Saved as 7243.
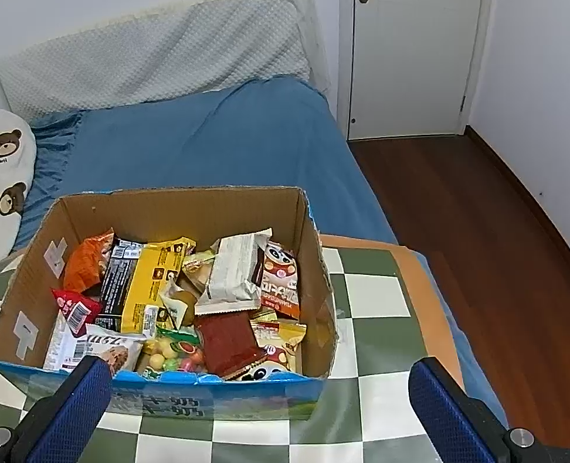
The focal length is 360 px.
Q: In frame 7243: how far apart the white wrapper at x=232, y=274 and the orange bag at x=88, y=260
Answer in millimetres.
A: about 195 millimetres
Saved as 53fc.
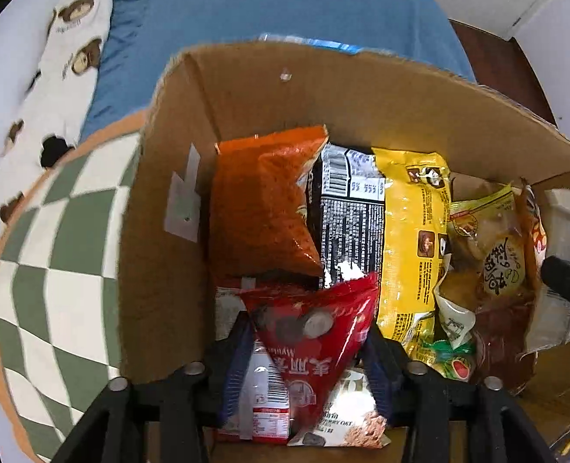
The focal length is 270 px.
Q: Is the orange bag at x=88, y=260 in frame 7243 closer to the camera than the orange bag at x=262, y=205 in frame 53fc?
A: no
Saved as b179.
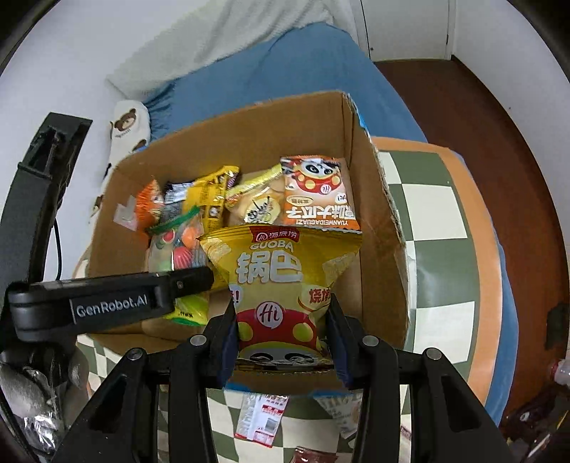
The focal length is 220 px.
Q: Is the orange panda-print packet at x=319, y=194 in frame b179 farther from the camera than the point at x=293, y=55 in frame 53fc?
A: yes
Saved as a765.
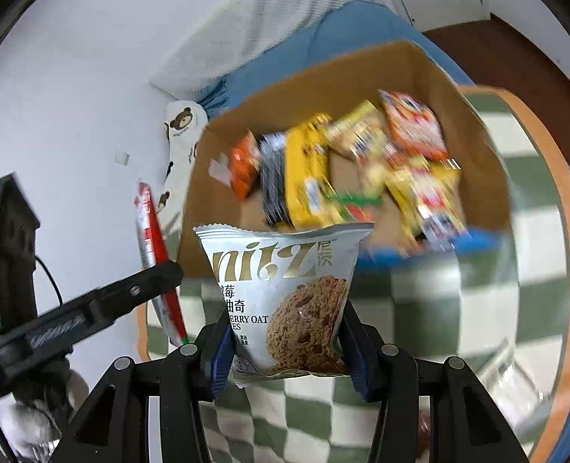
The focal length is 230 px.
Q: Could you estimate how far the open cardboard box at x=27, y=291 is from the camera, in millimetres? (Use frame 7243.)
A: about 342 millimetres
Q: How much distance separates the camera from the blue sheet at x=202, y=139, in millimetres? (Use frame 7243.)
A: about 1286 millimetres
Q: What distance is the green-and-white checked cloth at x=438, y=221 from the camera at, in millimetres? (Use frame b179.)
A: about 212 millimetres
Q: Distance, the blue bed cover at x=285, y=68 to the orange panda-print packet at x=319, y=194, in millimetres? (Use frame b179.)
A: about 932 millimetres
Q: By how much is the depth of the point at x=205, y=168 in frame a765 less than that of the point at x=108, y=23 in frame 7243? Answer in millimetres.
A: 938 millimetres
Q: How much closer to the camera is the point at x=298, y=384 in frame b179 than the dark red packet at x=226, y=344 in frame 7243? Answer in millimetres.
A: 228 millimetres
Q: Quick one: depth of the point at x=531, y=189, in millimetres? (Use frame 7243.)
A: about 1668 millimetres
